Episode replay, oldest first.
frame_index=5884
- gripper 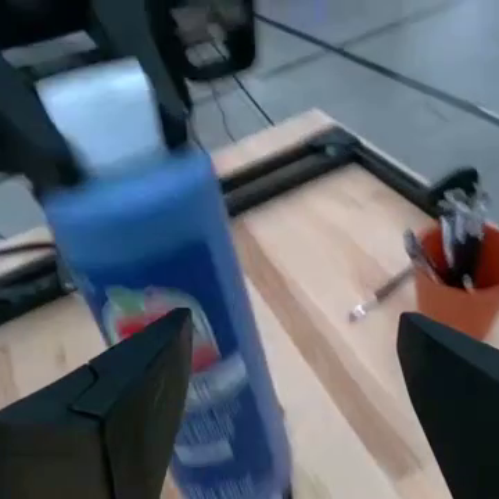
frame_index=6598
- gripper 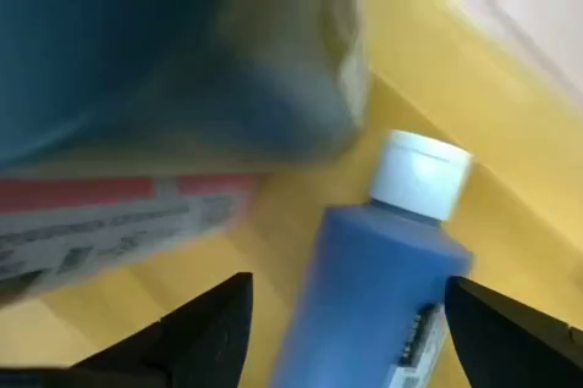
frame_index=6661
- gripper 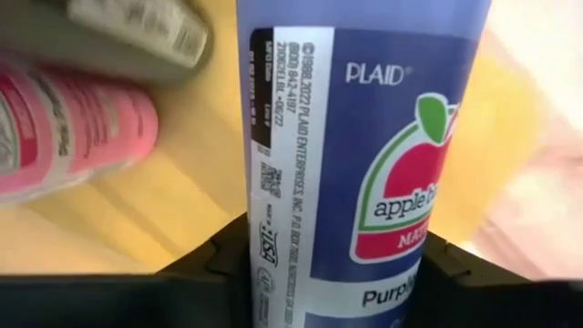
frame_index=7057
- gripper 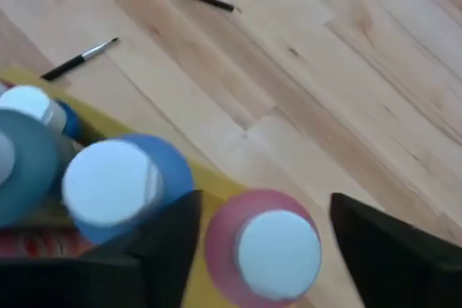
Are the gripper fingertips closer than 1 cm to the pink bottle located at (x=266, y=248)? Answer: Nope
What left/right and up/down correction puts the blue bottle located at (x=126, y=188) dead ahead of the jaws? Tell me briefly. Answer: Approximately 4.6 cm to the left and 1.6 cm up.
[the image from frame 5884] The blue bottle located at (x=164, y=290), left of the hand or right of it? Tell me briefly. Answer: It's left for the blue bottle located at (x=164, y=290).
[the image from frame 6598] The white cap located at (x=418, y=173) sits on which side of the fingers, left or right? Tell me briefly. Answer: My answer: right.
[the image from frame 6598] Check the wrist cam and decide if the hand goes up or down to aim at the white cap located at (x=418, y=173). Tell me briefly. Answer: In the picture, up.
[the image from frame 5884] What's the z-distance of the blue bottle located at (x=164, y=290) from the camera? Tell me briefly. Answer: Around 12.5 cm.
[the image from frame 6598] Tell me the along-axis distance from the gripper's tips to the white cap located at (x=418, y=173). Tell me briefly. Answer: Something like 2.1 cm.
